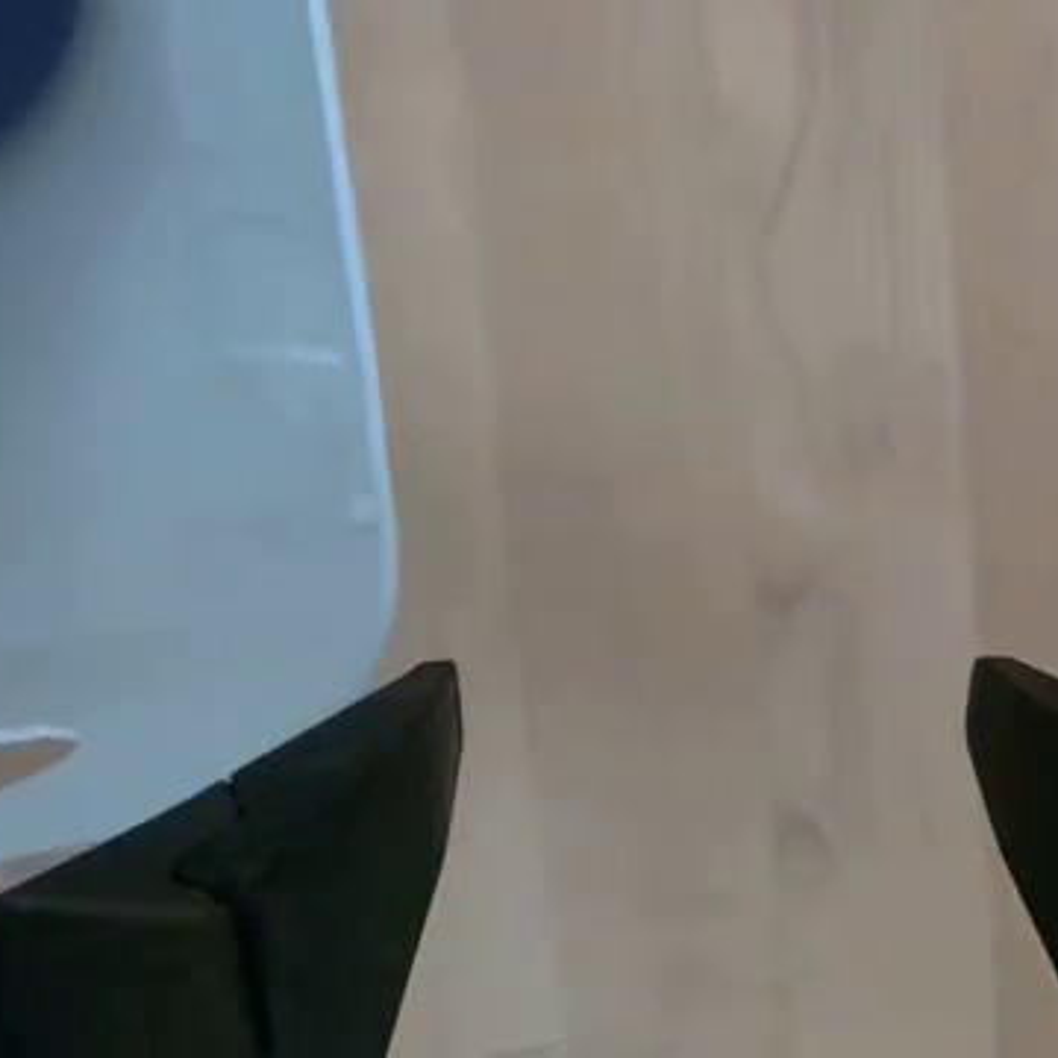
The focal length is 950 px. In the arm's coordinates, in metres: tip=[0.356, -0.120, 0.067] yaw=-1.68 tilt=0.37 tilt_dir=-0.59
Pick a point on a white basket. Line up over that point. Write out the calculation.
White basket: at (57, 427)
Spot straight below the gripper: (603, 616)
Gap right in the picture: about -0.097 m
Gap up in the picture: about 0.035 m
Picture right, in the arm's axes = (cos(yaw), sin(yaw)) = (cos(-1.68), sin(-1.68)) = (-0.109, -0.994)
Picture up, in the arm's axes = (-sin(yaw), cos(yaw)) = (0.994, -0.109)
Move = gap right * picture right + gap up * picture up = -0.097 * (-0.109, -0.994) + 0.035 * (0.994, -0.109) = (0.045, 0.093) m
New position = tip + move = (0.356, -0.120) + (0.045, 0.093) = (0.401, -0.027) m
Distance to move = sqrt(0.045^2 + 0.093^2) = 0.103 m
Lined up already (within 0.02 m)? 0.103 >= 0.02, so no
